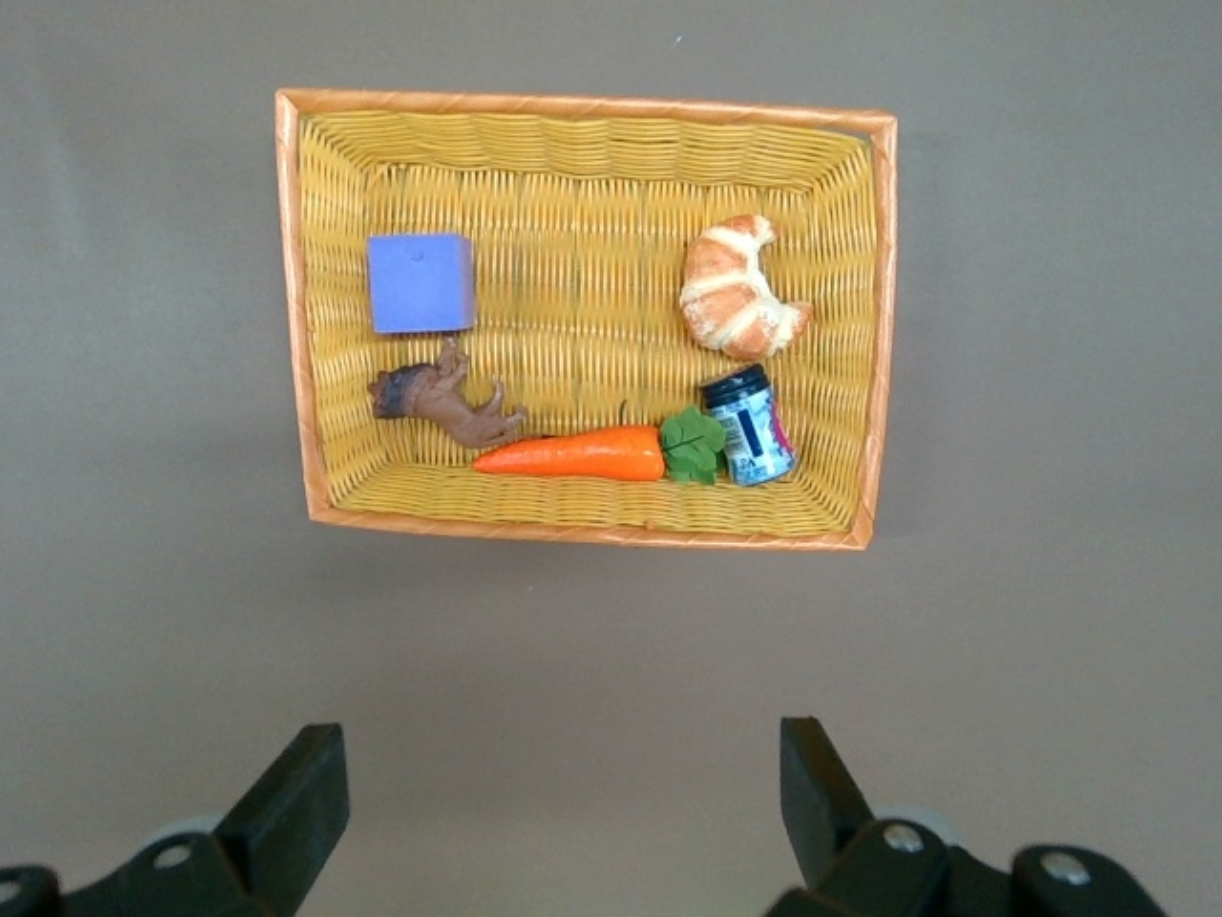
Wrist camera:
* **grip width for the purple cube @ (422,276):** 6.6 centimetres
* **measured depth of the purple cube @ (422,276):** 48.2 centimetres
* **the croissant @ (736,316) range from camera:** 50.2 centimetres
* **the basket @ (579,199) width estimate:** 39.4 centimetres
* **true distance the basket @ (579,199) to the purple cube @ (422,276):** 12.8 centimetres
* **camera-to-basket @ (579,199) distance:** 52.8 centimetres
